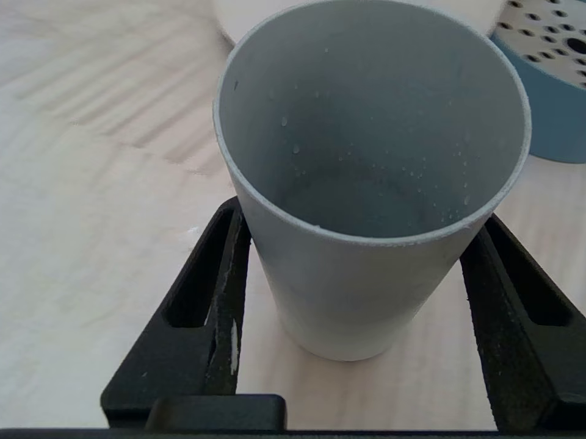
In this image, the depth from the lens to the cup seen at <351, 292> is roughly 0.100 metres.
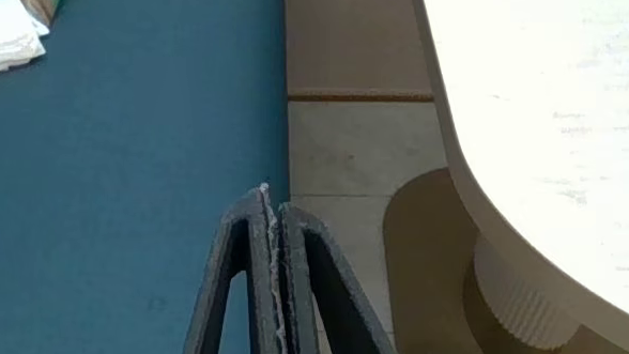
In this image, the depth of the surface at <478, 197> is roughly 0.385 metres.
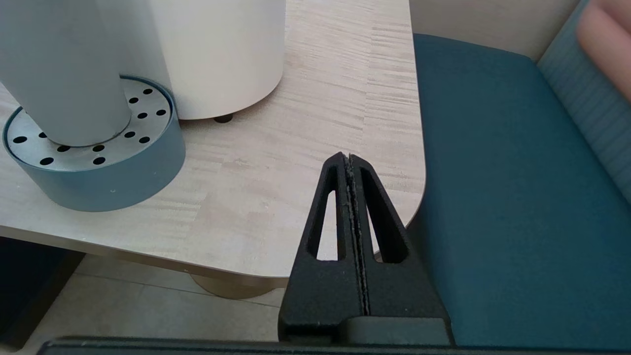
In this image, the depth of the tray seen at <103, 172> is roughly 0.227 metres.
